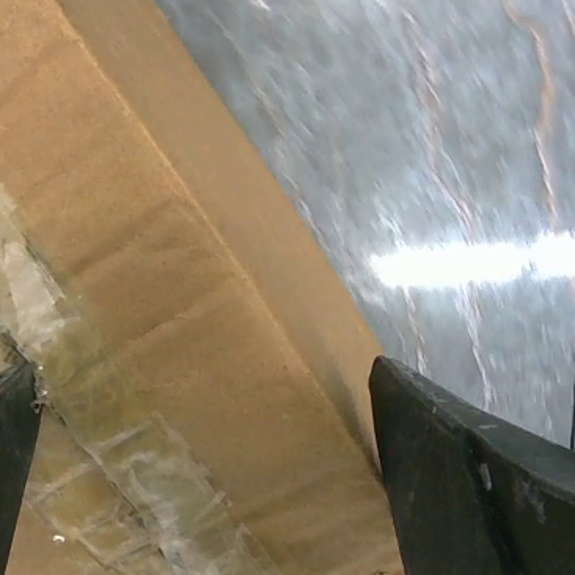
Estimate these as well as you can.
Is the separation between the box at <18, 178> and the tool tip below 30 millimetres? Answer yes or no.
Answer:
no
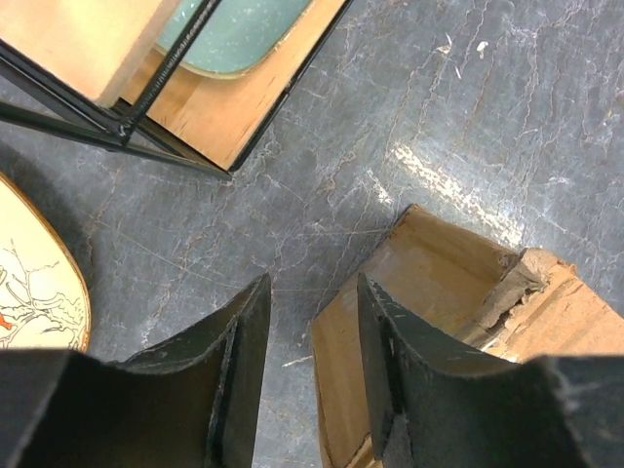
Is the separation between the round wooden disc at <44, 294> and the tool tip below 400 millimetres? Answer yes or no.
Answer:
yes
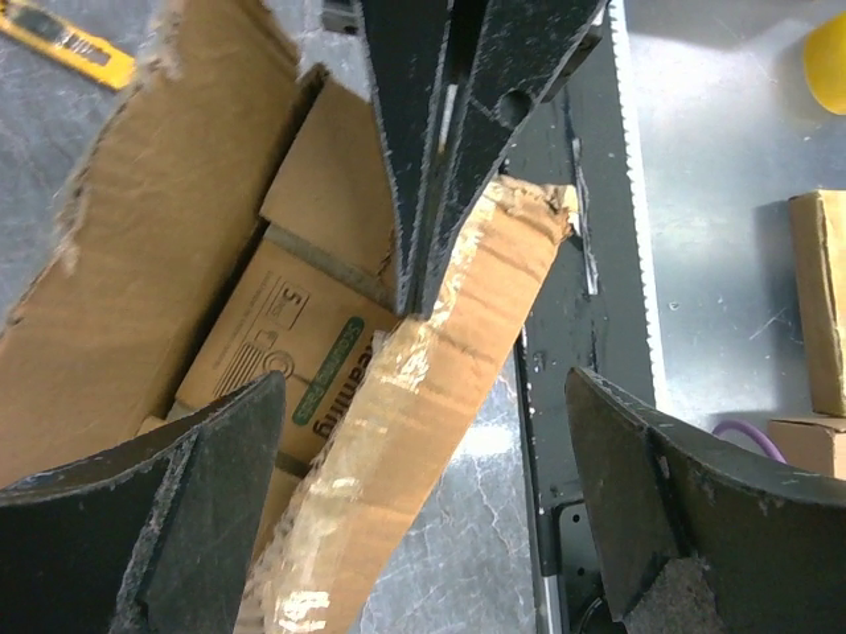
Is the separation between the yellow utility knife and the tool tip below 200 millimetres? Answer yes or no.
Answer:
no
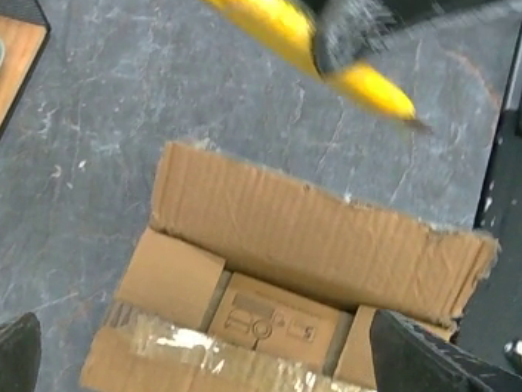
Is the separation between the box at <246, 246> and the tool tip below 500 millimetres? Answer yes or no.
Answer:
yes
